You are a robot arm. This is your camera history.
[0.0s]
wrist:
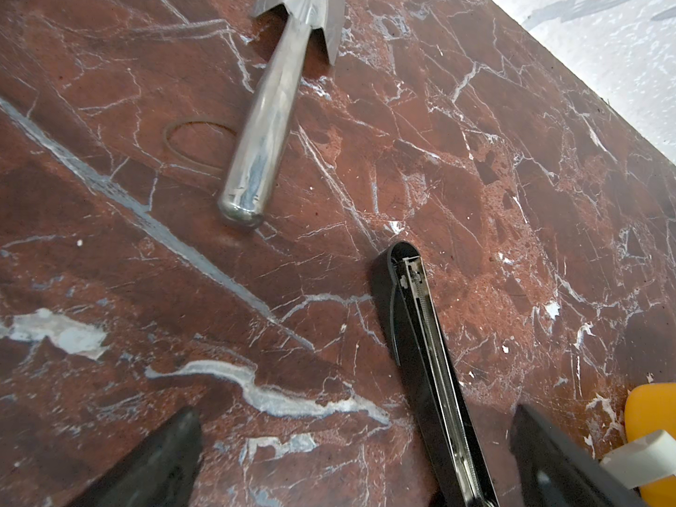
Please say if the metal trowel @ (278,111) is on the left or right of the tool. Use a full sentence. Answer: Relative to the gripper, the metal trowel @ (278,111) is on the left.
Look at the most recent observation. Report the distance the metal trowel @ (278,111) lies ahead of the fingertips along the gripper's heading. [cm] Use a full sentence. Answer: The axial distance from the jaws to the metal trowel @ (278,111) is 12.4 cm.
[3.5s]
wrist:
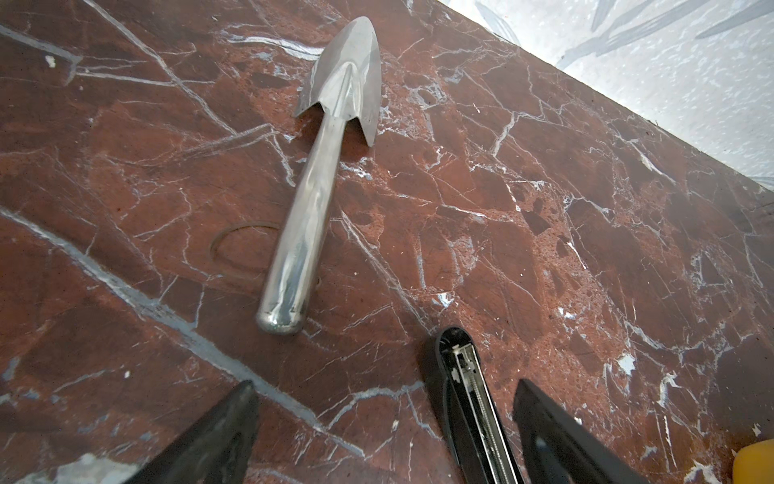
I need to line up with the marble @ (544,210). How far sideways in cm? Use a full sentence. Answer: Laterally, the marble @ (544,210) lies away from the gripper tips by 15.7 cm right.
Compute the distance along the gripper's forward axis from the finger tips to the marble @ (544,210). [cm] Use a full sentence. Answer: The gripper's remaining advance to be level with the marble @ (544,210) is 18.5 cm.
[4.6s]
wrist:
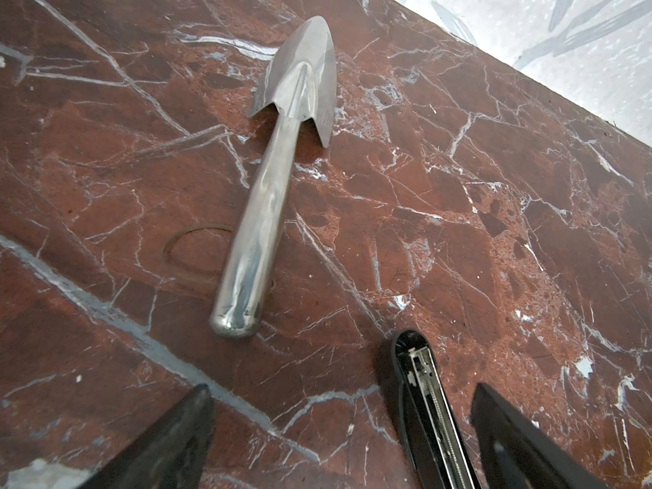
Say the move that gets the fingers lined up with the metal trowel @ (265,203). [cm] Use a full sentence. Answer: Getting the TCP in line with the metal trowel @ (265,203) takes 4.1 cm left and 3.8 cm up.
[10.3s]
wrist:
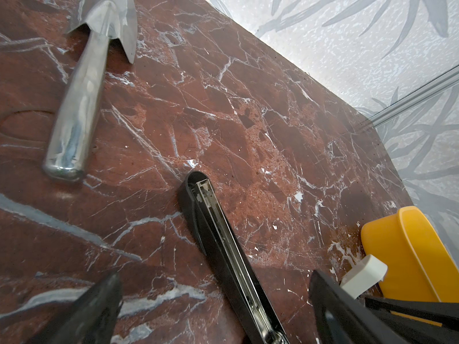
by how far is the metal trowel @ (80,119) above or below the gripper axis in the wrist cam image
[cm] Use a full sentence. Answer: The up/down move of the end effector in its own frame that lines it up with the metal trowel @ (80,119) is 5.7 cm up.
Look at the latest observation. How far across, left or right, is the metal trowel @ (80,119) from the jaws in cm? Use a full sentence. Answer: The left/right gap between the gripper fingers and the metal trowel @ (80,119) measures 9.4 cm left.
